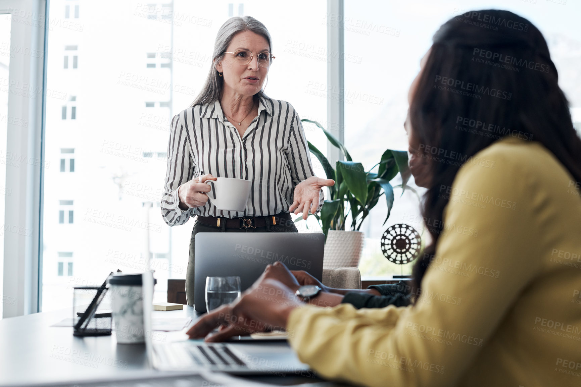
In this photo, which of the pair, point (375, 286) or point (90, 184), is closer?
point (375, 286)

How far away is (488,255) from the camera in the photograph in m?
0.57

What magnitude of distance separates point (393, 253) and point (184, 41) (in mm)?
1900

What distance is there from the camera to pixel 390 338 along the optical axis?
0.60m

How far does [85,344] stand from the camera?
2.93ft

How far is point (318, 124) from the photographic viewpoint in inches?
103

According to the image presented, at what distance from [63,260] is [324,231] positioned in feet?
6.11

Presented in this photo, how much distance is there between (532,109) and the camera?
719 mm

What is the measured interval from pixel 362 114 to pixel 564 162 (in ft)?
7.81

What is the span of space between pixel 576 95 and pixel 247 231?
241cm

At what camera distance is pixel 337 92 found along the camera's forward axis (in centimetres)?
309

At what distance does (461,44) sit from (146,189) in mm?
2588

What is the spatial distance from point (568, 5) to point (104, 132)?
303 centimetres

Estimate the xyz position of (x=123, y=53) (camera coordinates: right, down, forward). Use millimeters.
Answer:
(-1100, -918, 3117)

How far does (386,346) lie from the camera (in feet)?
1.94

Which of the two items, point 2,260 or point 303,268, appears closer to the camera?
point 303,268

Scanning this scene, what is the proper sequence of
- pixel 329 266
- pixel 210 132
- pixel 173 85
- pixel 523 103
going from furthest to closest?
1. pixel 173 85
2. pixel 329 266
3. pixel 210 132
4. pixel 523 103

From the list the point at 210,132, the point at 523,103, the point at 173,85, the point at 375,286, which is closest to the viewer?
the point at 523,103

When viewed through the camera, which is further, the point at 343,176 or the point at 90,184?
the point at 90,184

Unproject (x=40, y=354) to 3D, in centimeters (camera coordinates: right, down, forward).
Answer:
(-42, 27, 80)

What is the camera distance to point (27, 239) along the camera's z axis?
313 cm

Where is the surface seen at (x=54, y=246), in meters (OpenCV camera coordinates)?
(-1.59, 0.36, 3.20)

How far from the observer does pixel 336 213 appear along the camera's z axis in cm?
251
